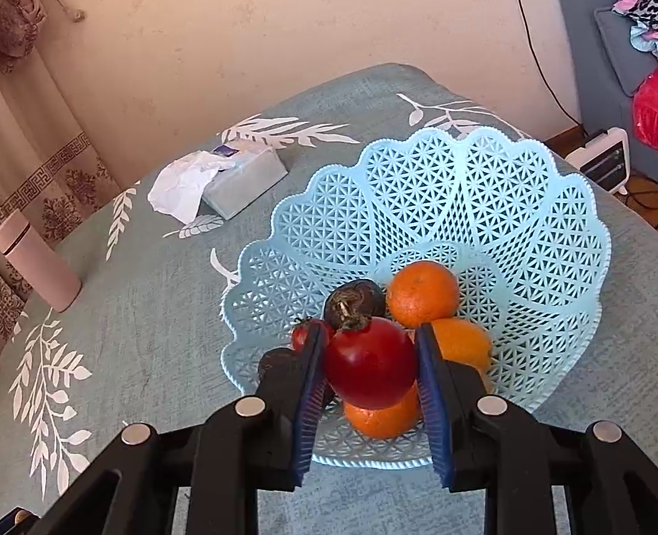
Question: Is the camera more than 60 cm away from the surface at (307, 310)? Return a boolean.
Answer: False

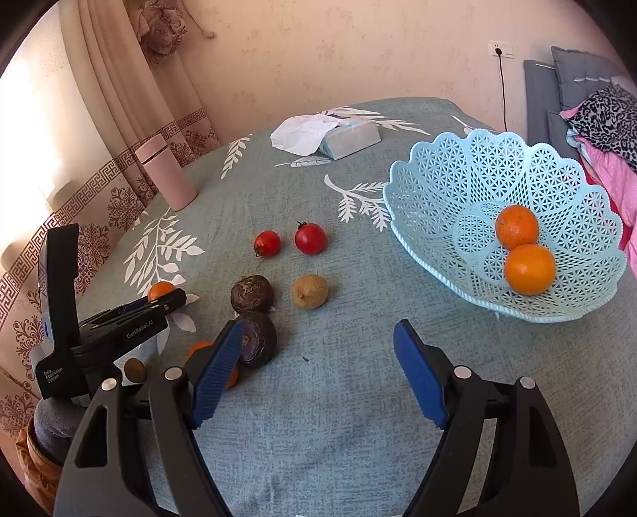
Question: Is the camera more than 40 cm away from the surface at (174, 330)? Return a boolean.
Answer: False

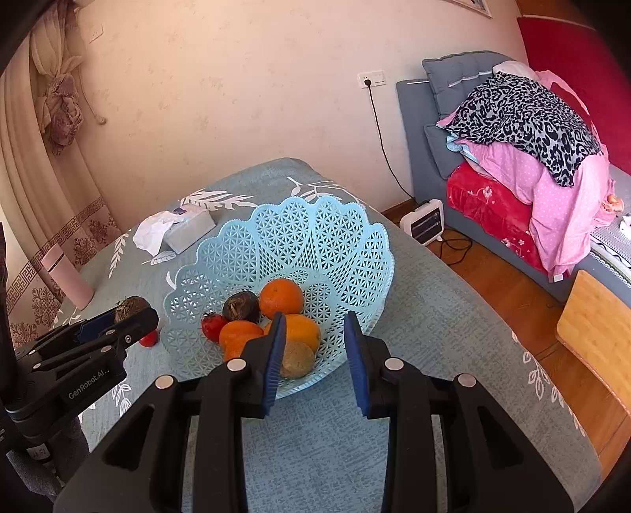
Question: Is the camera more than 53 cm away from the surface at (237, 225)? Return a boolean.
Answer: False

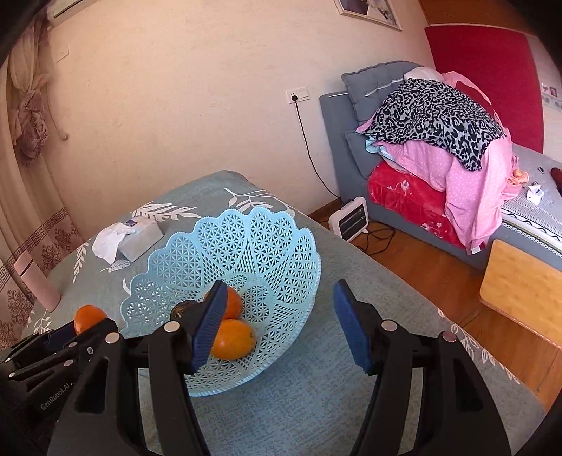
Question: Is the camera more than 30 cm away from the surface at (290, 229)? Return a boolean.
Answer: False

